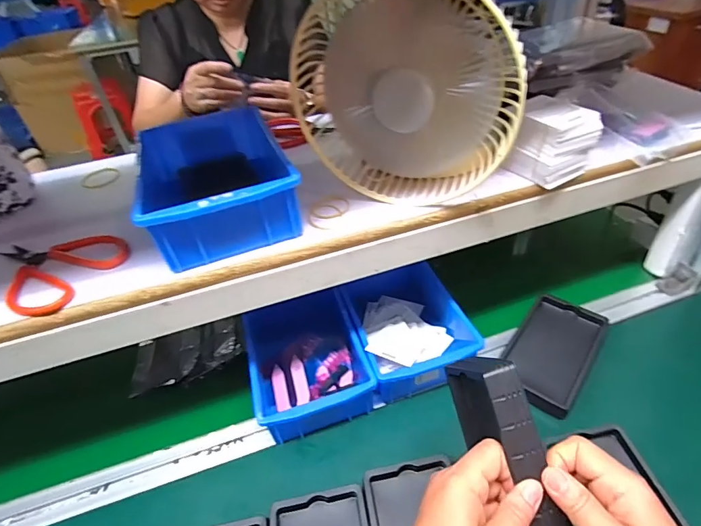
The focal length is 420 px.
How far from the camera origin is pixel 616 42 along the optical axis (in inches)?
21.75

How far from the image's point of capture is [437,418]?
19.39 inches

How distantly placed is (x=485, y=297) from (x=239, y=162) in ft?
2.35

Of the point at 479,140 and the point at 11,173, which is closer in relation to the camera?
the point at 479,140

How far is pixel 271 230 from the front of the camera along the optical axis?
374 mm

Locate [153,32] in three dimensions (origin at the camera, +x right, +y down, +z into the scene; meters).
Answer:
(-0.410, -0.481, 0.900)

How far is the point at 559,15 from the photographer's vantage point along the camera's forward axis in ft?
2.19

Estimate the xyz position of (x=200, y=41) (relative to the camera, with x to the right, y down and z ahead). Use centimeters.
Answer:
(-32.6, -48.2, 93.2)

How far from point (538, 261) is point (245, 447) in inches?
29.33

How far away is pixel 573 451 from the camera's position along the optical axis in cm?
28.5

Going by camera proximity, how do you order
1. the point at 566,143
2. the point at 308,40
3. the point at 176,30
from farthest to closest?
the point at 176,30 → the point at 566,143 → the point at 308,40

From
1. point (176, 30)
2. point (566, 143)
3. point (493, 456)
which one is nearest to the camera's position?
point (493, 456)

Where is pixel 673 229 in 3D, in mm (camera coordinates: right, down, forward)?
(446, -46, 557)

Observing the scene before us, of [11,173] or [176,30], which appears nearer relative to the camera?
[11,173]

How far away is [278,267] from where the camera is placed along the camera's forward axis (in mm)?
379

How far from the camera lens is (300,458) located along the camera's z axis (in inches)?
17.98

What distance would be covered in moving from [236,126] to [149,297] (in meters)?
0.23

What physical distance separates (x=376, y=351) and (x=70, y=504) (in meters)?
0.36

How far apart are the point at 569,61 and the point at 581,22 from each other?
180mm

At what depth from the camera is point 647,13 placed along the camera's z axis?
71.22 inches

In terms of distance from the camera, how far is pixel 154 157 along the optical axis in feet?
1.53

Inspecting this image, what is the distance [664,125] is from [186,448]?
662 mm
